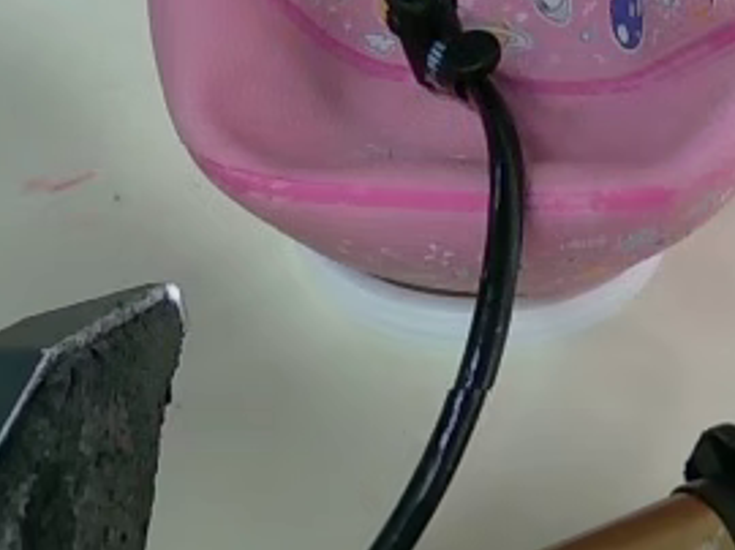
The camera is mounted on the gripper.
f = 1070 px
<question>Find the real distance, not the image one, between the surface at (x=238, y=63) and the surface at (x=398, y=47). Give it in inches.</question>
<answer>It comes to 1.7 inches.</answer>
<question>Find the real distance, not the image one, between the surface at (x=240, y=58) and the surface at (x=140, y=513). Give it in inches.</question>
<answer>It comes to 8.0 inches.</answer>
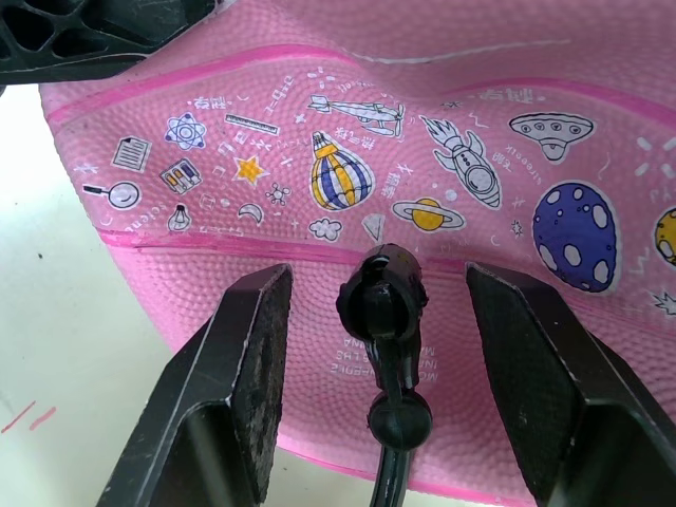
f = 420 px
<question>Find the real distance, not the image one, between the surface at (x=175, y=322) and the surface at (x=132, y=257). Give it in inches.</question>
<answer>It comes to 0.9 inches.</answer>
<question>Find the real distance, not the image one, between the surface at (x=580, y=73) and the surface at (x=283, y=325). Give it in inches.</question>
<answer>It comes to 3.0 inches.</answer>
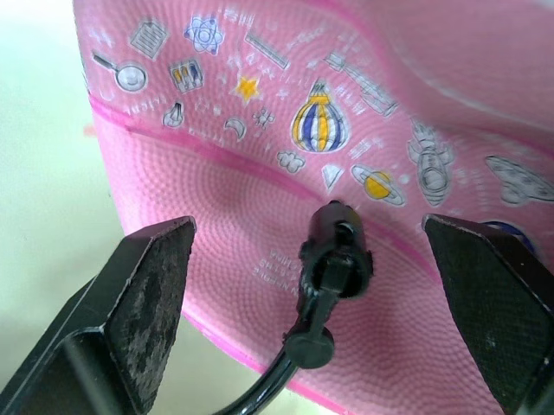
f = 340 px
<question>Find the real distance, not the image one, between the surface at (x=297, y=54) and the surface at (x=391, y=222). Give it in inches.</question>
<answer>It comes to 2.6 inches.</answer>
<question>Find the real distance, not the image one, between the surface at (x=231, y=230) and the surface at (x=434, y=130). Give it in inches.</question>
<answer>It comes to 2.9 inches.</answer>
